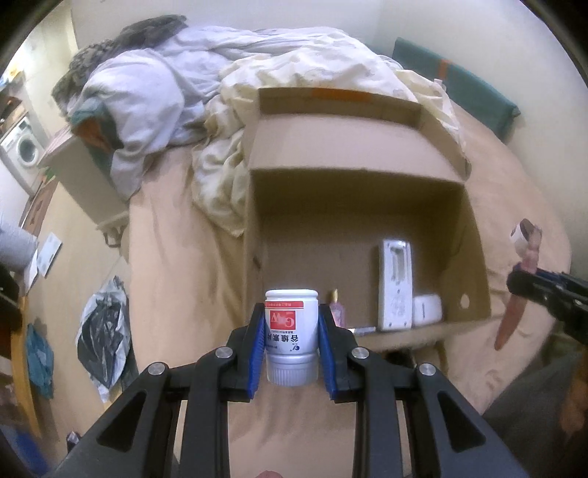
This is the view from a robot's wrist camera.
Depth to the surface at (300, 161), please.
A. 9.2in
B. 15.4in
A
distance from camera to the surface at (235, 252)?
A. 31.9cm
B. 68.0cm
A
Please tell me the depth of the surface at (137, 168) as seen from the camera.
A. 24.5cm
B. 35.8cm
B
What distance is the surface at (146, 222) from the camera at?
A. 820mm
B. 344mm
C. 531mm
B
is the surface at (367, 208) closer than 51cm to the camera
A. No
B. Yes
B
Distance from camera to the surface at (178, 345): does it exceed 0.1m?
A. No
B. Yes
B
